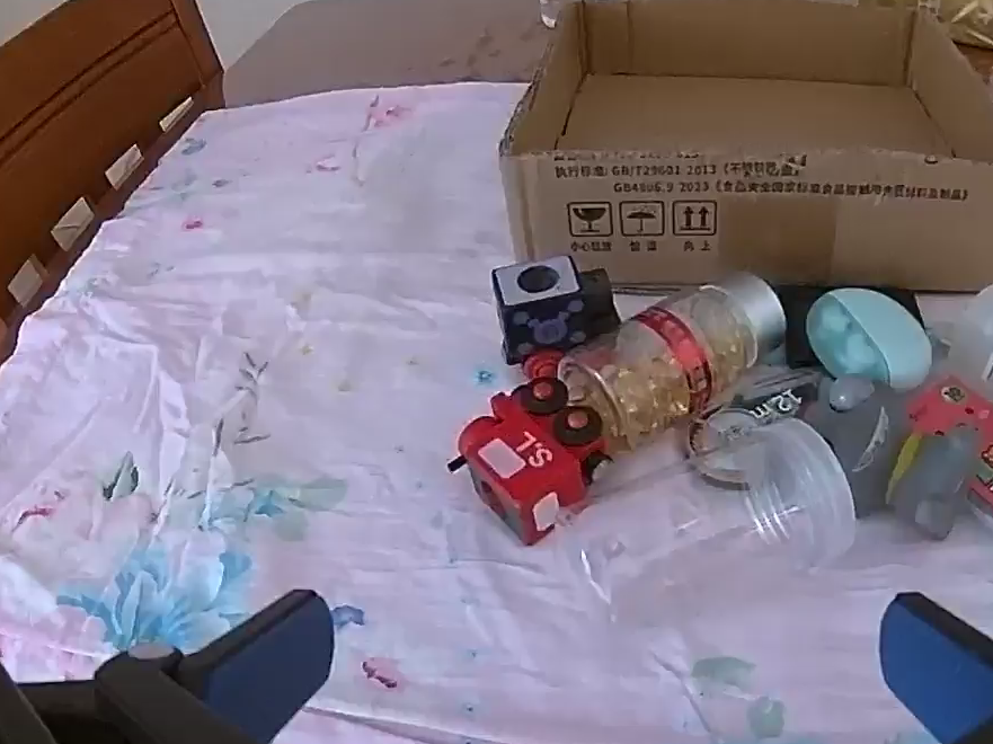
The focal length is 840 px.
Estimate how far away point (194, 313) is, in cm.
40.9
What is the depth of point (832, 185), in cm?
35.6
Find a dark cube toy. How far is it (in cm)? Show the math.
Location: (551, 307)
Edges: (501, 316), (611, 294)
Apparent span = √((611 − 501)² + (316 − 294)²) = 112 px
Actual span ≈ 4.7 cm
Distance = focal length × actual span / apparent span = 840 × 4.7 / 112 = 35.2 cm
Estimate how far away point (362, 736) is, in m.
0.25
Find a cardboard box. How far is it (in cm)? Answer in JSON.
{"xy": [783, 179], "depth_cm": 35.6}
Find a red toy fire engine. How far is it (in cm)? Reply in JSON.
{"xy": [533, 459], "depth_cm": 30.1}
